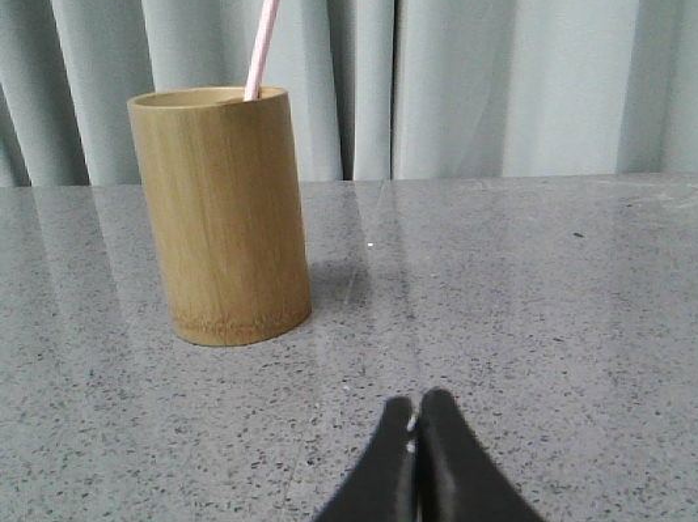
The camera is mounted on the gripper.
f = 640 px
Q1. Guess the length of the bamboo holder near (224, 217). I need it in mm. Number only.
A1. 148

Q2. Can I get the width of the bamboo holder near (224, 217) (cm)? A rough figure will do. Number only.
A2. 8

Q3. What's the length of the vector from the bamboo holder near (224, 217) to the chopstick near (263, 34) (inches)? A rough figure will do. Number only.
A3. 5

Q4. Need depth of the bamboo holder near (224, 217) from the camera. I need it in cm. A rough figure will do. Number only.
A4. 32

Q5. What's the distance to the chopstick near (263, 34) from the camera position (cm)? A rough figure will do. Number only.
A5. 37

